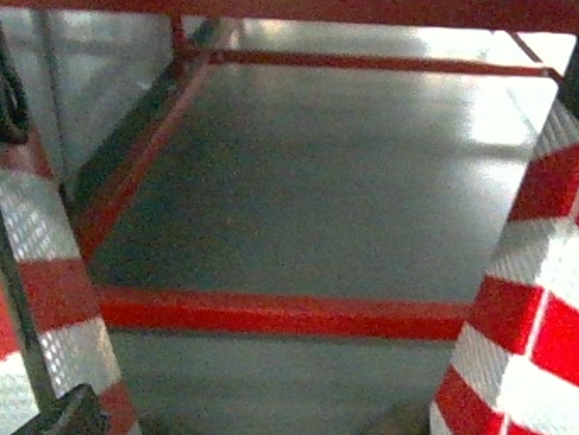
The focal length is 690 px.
The z-distance from the camera to the spot at (569, 405) is 56.2 centimeters.
Measured from the camera, the spot at (16, 237) is 47.1 centimeters away.
distance from the spot at (19, 288) to the spot at (569, 405) is roughly 44.5 centimeters
The spot at (29, 413) has a depth from the camera of 47.8 centimeters.
The spot at (16, 237) and the spot at (29, 413) are 12.3 centimeters apart.
Along the camera's viewing axis, the spot at (578, 110) is 51.7 centimeters out.
Measured from the camera, the spot at (540, 408) is 56.6 centimeters away.
